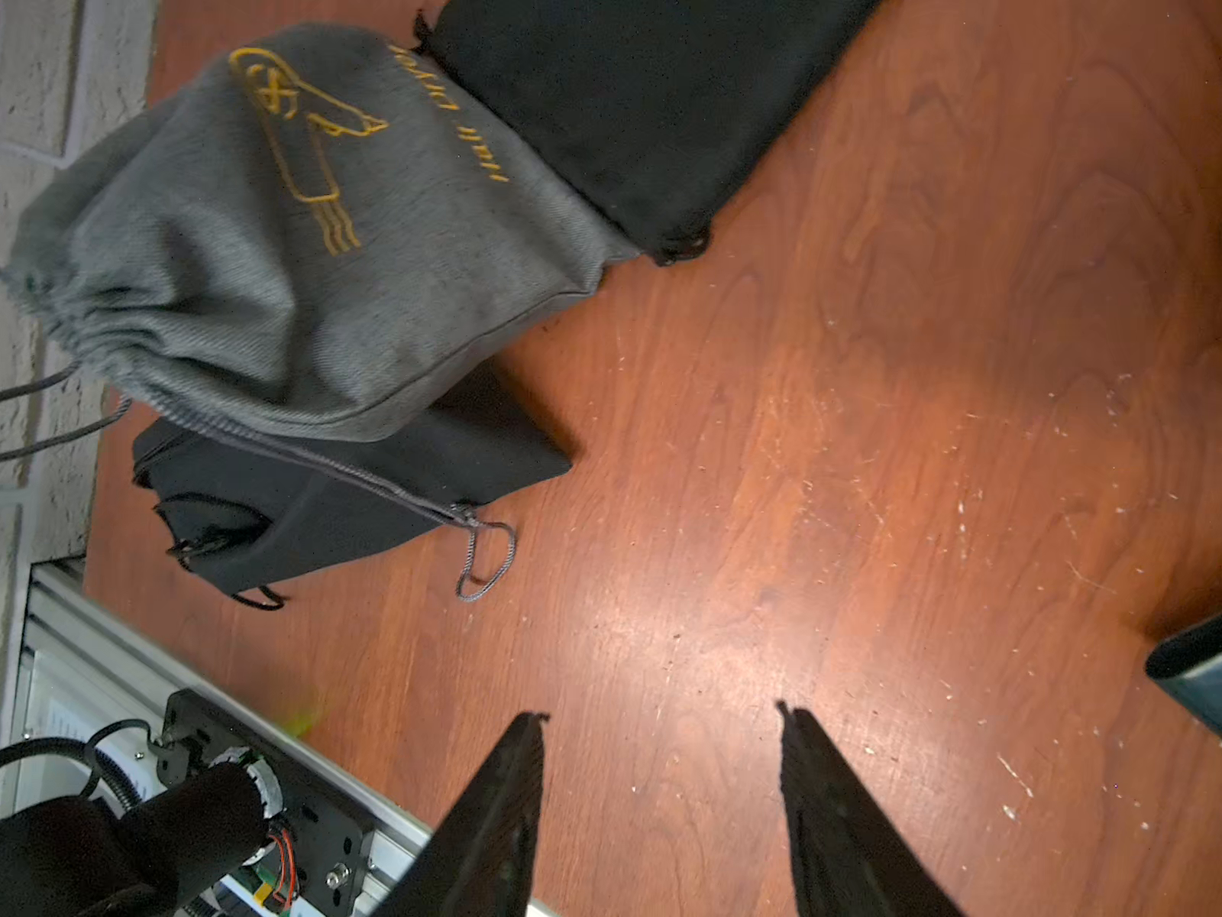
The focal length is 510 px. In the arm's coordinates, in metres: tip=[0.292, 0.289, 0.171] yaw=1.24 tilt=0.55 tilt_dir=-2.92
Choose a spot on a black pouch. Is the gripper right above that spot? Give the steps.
Black pouch: at (652, 97)
Where the gripper would land: (771, 563)
Error right in the image ≈ -0.055 m
Error up in the image ≈ 0.210 m
Image right, in the arm's axes = (cos(yaw), sin(yaw)) = (cos(1.24), sin(1.24)) = (0.325, 0.946)
Image up, in the arm's axes = (-sin(yaw), cos(yaw)) = (-0.946, 0.325)
Move = error right × image right + error up × image up = -0.055 × (0.325, 0.946) + 0.210 × (-0.946, 0.325) = (-0.217, 0.016) m
Target = tip + move = (0.292, 0.289) + (-0.217, 0.016) = (0.075, 0.305) m
Length of the move = √((-0.217)² + 0.016²) = 0.218 m
Lined up (within 0.02 m)? 0.218 ≥ 0.02, so no
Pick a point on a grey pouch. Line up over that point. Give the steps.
Grey pouch: at (316, 234)
Where the gripper would land: (771, 563)
Error right in the image ≈ -0.161 m
Error up in the image ≈ 0.129 m
Image right, in the arm's axes = (cos(yaw), sin(yaw)) = (cos(1.24), sin(1.24)) = (0.325, 0.946)
Image up, in the arm's axes = (-sin(yaw), cos(yaw)) = (-0.946, 0.325)
Move = error right × image right + error up × image up = -0.161 × (0.325, 0.946) + 0.129 × (-0.946, 0.325) = (-0.174, -0.110) m
Target = tip + move = (0.292, 0.289) + (-0.174, -0.110) = (0.118, 0.179) m
Length of the move = √((-0.174)² + (-0.110)²) = 0.206 m
Lined up before moving (within 0.02 m)? 0.206 ≥ 0.02, so no
